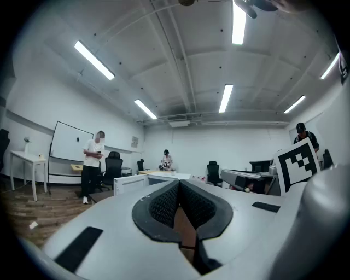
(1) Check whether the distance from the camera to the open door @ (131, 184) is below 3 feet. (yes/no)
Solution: Yes
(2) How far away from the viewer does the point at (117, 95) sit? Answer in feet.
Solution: 8.3 feet
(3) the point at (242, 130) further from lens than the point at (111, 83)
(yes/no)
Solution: Yes
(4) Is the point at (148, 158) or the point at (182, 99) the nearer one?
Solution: The point at (182, 99)
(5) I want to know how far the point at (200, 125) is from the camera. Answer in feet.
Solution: 13.4 feet
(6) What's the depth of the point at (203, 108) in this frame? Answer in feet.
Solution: 12.3 feet
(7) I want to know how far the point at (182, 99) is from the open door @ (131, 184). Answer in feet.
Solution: 11.1 feet
